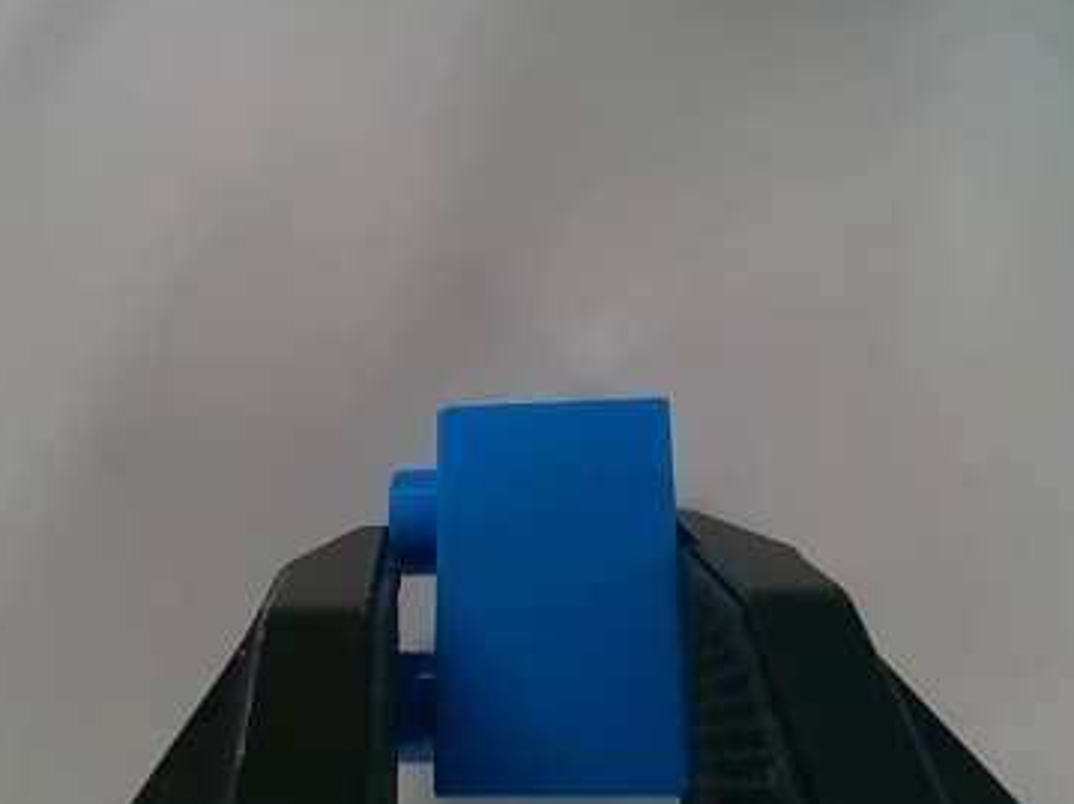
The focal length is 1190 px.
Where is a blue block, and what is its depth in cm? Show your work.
Pixel: (539, 524)
Edges: (529, 403), (546, 797)
Size in pixels = sqrt((546 - 529)^2 + (797 - 403)^2) = 394 px
Physical size ≈ 3.1 cm
Depth = focal length * physical size / size in pixels = 1190 * 3.1 / 394 = 9.4 cm
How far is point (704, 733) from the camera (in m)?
0.08
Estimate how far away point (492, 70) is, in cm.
13.9
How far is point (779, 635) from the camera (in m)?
0.07
